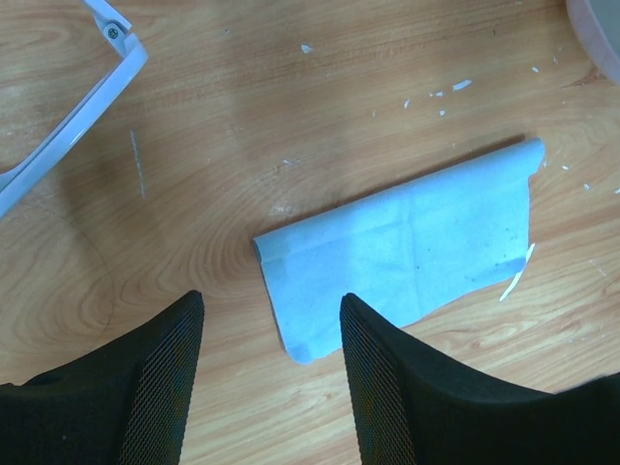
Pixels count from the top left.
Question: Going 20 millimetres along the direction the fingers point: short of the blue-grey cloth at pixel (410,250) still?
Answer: yes

